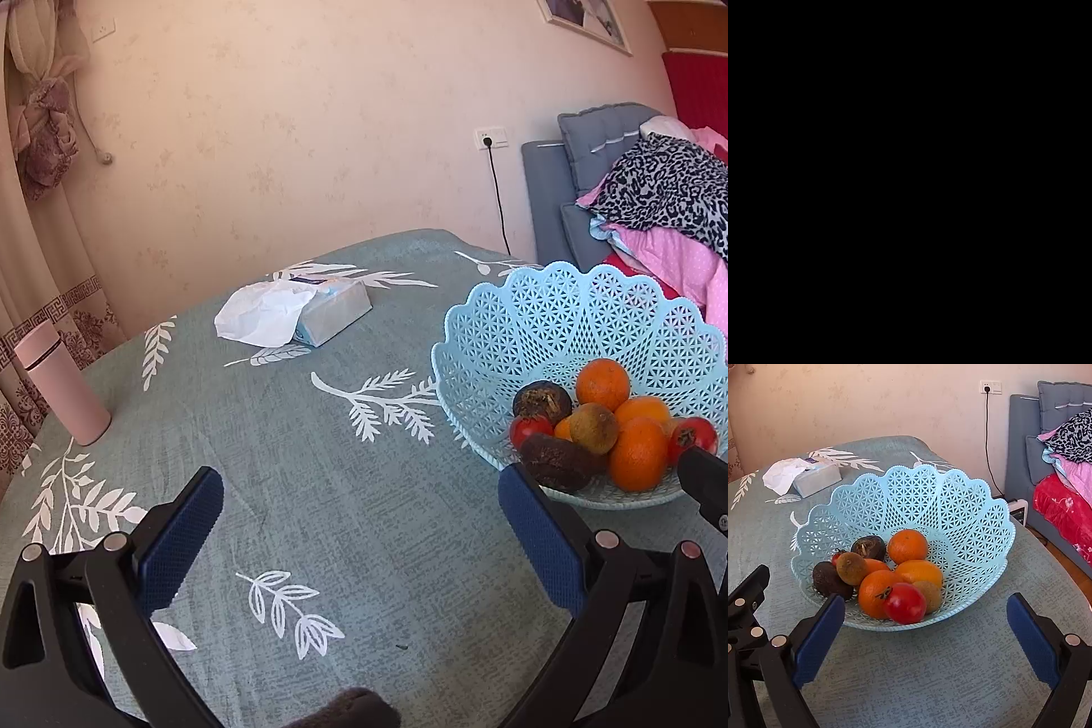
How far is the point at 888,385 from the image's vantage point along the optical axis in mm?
911

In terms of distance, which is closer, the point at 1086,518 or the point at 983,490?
the point at 983,490

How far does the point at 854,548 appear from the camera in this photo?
22.6 cm

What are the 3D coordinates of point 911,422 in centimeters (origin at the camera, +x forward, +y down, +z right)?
(107.7, -69.0, -0.2)

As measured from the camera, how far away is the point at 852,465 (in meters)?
0.470

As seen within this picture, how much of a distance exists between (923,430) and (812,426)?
626 mm

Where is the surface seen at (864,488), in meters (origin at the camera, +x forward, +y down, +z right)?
(0.275, -0.076, -0.061)

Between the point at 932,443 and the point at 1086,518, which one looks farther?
the point at 932,443

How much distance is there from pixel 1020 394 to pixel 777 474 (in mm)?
1543

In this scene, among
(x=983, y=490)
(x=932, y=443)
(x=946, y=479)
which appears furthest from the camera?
(x=932, y=443)

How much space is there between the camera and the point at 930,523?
0.891 feet

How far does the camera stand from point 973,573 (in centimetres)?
19.1

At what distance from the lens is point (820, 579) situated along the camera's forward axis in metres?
0.168

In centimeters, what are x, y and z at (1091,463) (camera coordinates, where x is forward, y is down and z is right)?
(76.2, -42.1, 93.6)

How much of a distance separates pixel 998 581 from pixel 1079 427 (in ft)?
4.667

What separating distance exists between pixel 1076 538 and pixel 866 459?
3.763ft

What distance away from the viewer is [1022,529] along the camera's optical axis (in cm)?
24.7

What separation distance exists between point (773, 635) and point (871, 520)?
7.29 inches

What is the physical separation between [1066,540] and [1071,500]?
0.237 meters

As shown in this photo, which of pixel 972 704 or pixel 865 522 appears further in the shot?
pixel 865 522

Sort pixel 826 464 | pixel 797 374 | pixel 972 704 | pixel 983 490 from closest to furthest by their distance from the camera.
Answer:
pixel 972 704 < pixel 983 490 < pixel 826 464 < pixel 797 374

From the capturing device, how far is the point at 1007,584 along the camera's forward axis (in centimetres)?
19.1

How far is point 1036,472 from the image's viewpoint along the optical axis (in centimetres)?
117.2
